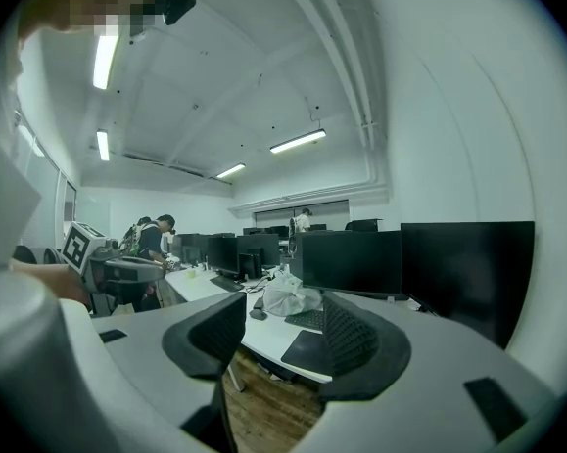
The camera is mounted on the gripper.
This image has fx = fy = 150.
Please tell me whether point (213, 90) or point (265, 113) is farther from the camera.

Comparing how far point (213, 90) and point (265, 113) are from the camera, the farther is point (265, 113).

If I'm looking through this camera, how far away is point (241, 133)?

Judging by eye, point (241, 133) is 2.98 meters from the camera.

Need depth of point (394, 264) from the camera.

The camera is separated from point (394, 264) by 0.60 meters.

I'd like to know the distance between point (159, 211) and point (394, 264).

The 3D distance between point (159, 211) and point (394, 264) comes to 4.96 meters.

